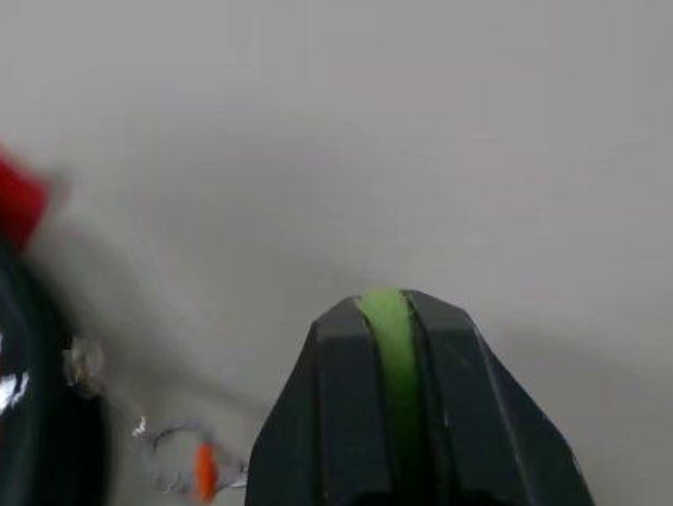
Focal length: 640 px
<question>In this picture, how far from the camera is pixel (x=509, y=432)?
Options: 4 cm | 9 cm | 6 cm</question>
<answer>6 cm</answer>
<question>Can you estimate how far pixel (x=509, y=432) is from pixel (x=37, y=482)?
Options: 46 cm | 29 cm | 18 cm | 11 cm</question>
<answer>11 cm</answer>
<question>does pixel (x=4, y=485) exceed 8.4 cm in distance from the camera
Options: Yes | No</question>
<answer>Yes</answer>
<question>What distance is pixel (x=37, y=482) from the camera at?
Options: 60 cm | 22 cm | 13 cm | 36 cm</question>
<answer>13 cm</answer>
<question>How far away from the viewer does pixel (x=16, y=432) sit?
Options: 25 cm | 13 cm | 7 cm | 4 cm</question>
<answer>13 cm</answer>
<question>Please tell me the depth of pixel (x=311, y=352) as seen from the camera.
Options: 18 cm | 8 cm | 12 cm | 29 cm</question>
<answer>8 cm</answer>
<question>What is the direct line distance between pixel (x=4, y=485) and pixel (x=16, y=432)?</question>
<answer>1 cm</answer>
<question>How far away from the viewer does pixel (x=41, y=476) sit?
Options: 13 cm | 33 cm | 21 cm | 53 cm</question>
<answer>13 cm</answer>
